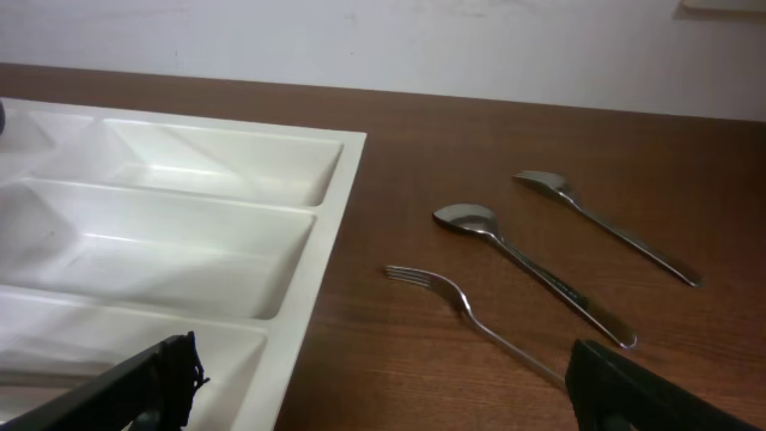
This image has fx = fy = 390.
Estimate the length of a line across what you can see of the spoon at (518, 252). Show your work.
Actual size ~ 17.7 cm
Endpoints: (448, 206), (633, 330)
Apparent size = sqrt((633 - 448)**2 + (330 - 206)**2) = 223 px
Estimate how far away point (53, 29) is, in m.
0.571
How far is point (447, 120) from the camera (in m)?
0.527
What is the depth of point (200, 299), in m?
0.285
